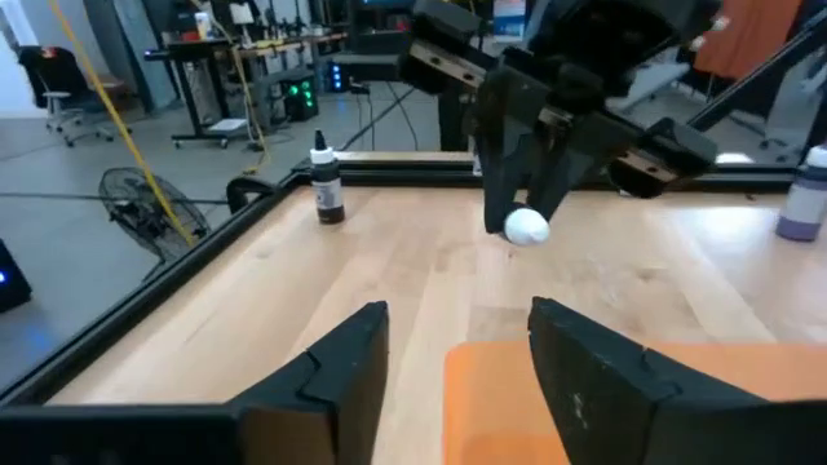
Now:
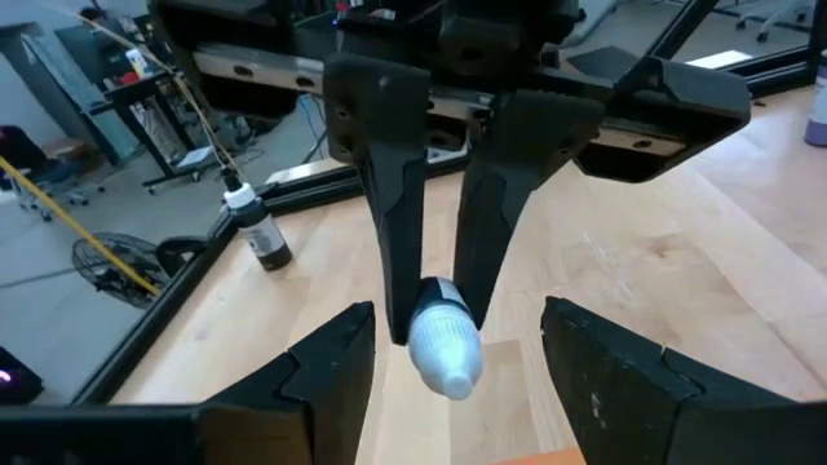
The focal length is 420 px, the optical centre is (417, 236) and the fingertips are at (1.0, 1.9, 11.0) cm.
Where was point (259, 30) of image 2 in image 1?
[451, 41]
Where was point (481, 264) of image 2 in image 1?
[548, 203]
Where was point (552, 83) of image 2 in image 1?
[612, 116]
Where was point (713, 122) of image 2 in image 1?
[696, 164]
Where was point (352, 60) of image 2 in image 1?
[511, 70]
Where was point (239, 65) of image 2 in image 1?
[435, 56]
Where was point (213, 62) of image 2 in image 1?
[420, 50]
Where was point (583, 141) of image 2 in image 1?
[617, 155]
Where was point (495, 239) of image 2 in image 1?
[558, 192]
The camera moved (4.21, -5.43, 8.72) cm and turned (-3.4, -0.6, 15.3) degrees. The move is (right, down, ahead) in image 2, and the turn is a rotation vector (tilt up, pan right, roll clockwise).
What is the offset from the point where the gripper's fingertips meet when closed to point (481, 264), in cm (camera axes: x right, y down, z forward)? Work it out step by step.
Same point in image 1: (548, 203)
Lens distortion: small
Without the rotation = (548, 203) rotated by (3.4, 0.6, -15.3) degrees = (537, 143)
Parallax in y = 143 − 264 = -121 px
Pixels from centre = 143 − 236 = -93 px
Depth = (focal length × move down − pixels from centre × move ahead) ÷ parallax = (420 × (-5.43) − (-93) × 8.72) ÷ (-121) = (-2280.6 − (-810.96)) ÷ (-121) = -1469.64 ÷ (-121) = 12.1 cm
Right of the camera = (x − centre x) × depth ÷ focal length = (481 − 417) × 12.1 ÷ 420 = 1.8 cm
Down from the camera = (y − centre y) × depth ÷ focal length = (264 − 236) × 12.1 ÷ 420 = 0.8 cm
Offset = (right, down, depth) − fingertips = (1.8, 0.8, 12.1) − (1.0, 1.9, 11.0) = (0.8, -1.1, 1.1) cm
Is that point where the fingertips would close? maybe
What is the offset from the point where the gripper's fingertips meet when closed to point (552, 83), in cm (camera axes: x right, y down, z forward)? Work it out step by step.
Same point in image 1: (612, 116)
Lens distortion: small
Without the rotation = (612, 116) rotated by (3.4, 0.6, -15.3) degrees = (579, 39)
Parallax in y = 39 − 83 = -44 px
Pixels from centre = 39 − 236 = -197 px
Depth = (focal length × move down − pixels from centre × move ahead) ÷ parallax = (420 × (-5.43) − (-197) × 8.72) ÷ (-44) = (-2280.6 − (-1717.84)) ÷ (-44) = -562.76 ÷ (-44) = 12.8 cm
Right of the camera = (x − centre x) × depth ÷ focal length = (552 − 417) × 12.8 ÷ 420 = 4.1 cm
Down from the camera = (y − centre y) × depth ÷ focal length = (83 − 236) × 12.8 ÷ 420 = -4.7 cm
Offset = (right, down, depth) − fingertips = (4.1, -4.7, 12.8) − (1.0, 1.9, 11.0) = (3.1, -6.6, 1.8) cm
Is that point where the fingertips would close? no
